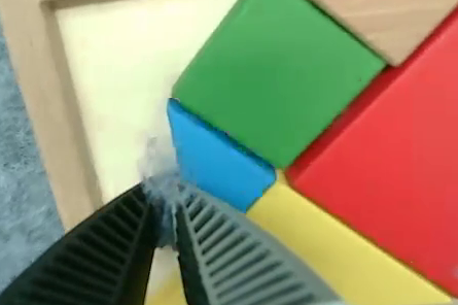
Operator: How long is the small blue triangle at [213, 160] please?
(A) 6cm (B) 3cm
Robot: (B) 3cm
Operator: Please tell me the depth of the small blue triangle at [213, 160] as seen from the camera.
(A) 11cm (B) 17cm
Robot: (A) 11cm
Operator: How wide is the green square block where the fingers would close on it?
(A) 6cm (B) 3cm
Robot: (B) 3cm
Operator: Range to the green square block?
(A) 10cm (B) 17cm
Robot: (A) 10cm
Operator: Determine whether the small blue triangle at [213, 160] is wider than 3cm.
(A) No (B) Yes
Robot: (A) No
Operator: how far away is the square wooden tray from the camera in this shot
(A) 11cm (B) 7cm
Robot: (A) 11cm
